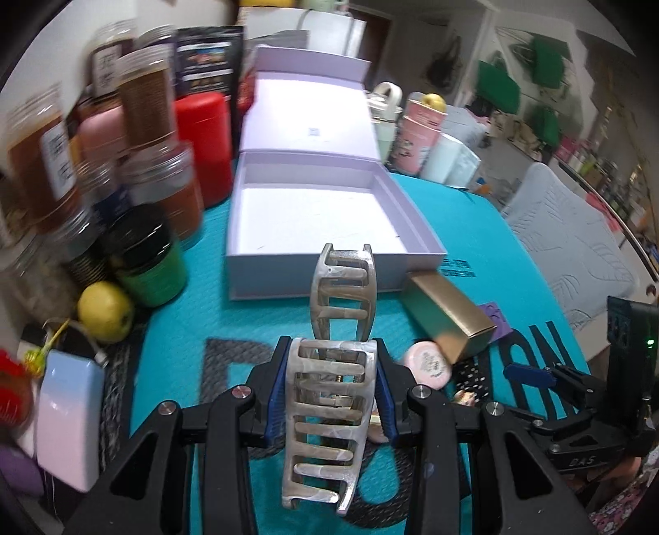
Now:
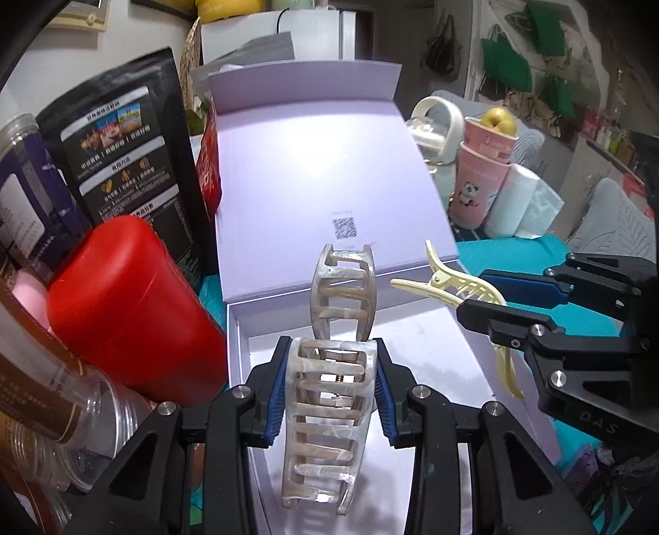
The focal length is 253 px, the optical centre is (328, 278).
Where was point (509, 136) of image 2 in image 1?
[438, 111]
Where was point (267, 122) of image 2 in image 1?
[283, 80]
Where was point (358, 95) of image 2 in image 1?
[340, 76]
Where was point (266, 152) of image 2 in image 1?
[280, 93]
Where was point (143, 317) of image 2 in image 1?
[216, 123]
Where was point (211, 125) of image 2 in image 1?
[252, 74]
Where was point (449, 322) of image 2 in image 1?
[372, 199]
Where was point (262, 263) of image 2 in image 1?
[267, 137]
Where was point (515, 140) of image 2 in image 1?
[442, 115]
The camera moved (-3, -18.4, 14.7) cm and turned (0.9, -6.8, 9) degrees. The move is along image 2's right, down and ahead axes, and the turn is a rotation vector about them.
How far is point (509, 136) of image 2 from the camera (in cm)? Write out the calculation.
Same point in image 1: (438, 111)
Lens distortion: too large to triangulate
Depth ≈ 23.6 cm
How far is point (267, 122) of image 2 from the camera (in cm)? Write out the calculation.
Same point in image 1: (283, 80)
Lens distortion: too large to triangulate
Depth ≈ 23.2 cm
